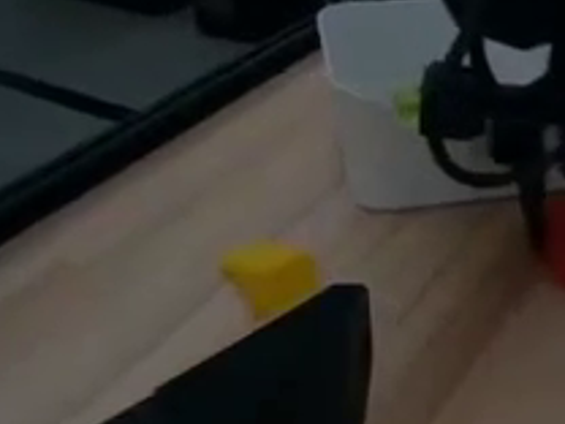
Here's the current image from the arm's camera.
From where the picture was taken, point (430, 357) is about 427 mm away.
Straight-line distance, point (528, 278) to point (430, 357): 79 mm.
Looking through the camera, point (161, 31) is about 3017 mm away.
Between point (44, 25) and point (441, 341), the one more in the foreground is point (441, 341).
